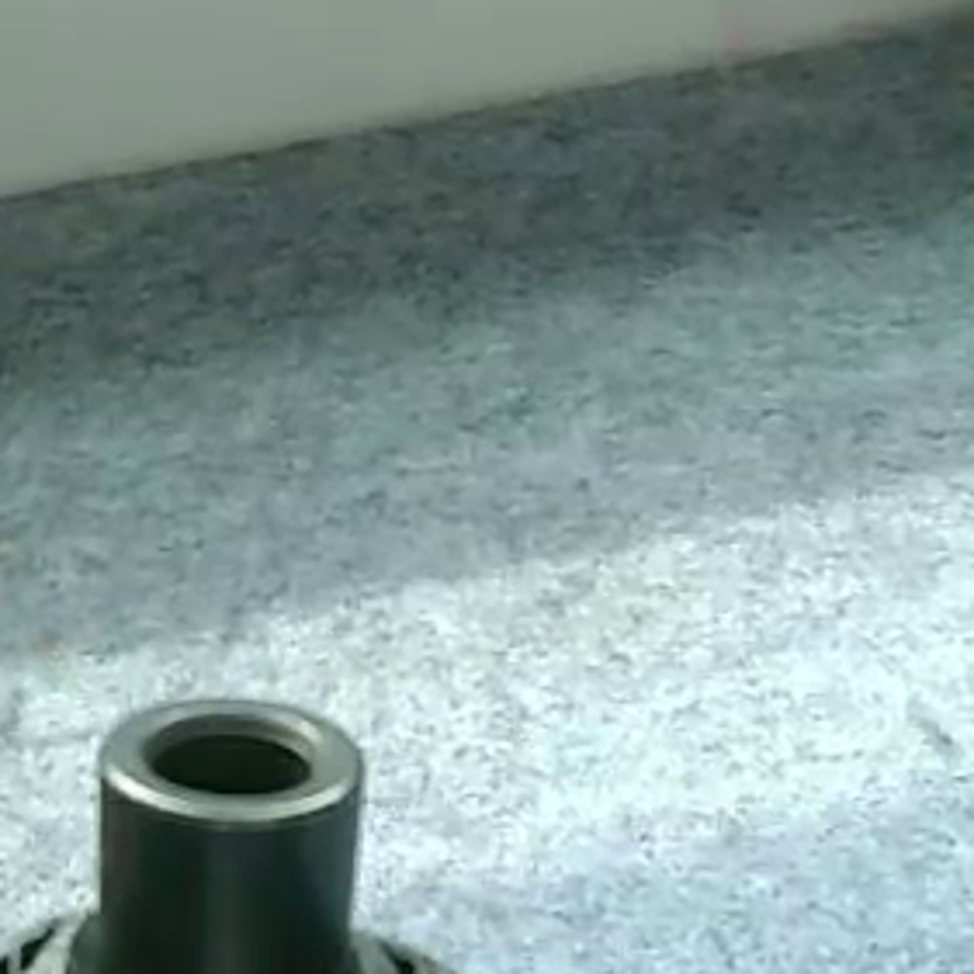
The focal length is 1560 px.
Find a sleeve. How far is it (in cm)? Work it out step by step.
Location: (227, 871)
Opposite edges: (71, 963), (358, 963)
Size in pixels = 358 − 71 = 287 px
Actual size ≈ 2.2 cm
Depth = focal length × actual size / size in pixels = 1560 × 2.2 / 287 = 12.0 cm
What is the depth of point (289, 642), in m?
0.31
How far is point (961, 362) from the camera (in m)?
0.35
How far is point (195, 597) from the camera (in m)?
0.32
